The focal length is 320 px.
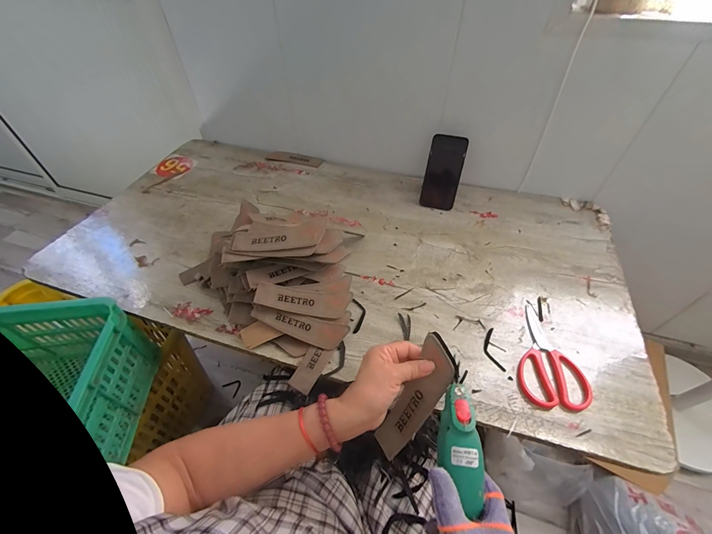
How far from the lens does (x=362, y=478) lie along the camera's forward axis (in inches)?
18.49

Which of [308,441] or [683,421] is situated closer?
[308,441]

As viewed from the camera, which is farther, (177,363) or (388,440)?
(177,363)

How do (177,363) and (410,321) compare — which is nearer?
(410,321)

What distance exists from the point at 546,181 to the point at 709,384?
74.4 centimetres

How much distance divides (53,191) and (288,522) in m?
2.497

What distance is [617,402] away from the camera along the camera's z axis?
1.609ft

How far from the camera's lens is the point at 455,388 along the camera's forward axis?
0.344 metres

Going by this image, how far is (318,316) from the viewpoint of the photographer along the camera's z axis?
1.816 ft

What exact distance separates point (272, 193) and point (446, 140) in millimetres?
465

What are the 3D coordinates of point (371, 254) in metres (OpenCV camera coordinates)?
(0.033, -0.028, 0.698)

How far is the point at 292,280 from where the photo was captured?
0.566 metres

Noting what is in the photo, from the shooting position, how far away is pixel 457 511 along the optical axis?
11.16 inches

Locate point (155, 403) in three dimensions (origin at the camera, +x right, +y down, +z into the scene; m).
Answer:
(-0.474, 0.322, 0.749)

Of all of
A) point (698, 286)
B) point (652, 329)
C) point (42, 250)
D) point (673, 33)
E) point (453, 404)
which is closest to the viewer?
point (453, 404)

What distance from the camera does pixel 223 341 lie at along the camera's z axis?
1.843 ft

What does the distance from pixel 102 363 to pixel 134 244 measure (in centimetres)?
30.7

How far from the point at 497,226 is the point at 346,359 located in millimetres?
486

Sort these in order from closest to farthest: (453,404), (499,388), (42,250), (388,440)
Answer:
(453,404) → (388,440) → (499,388) → (42,250)

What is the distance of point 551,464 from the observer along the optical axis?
0.761 meters

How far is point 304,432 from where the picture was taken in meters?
0.345

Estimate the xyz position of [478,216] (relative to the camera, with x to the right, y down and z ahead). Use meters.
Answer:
(0.302, -0.124, 0.782)

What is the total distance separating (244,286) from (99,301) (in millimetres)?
264
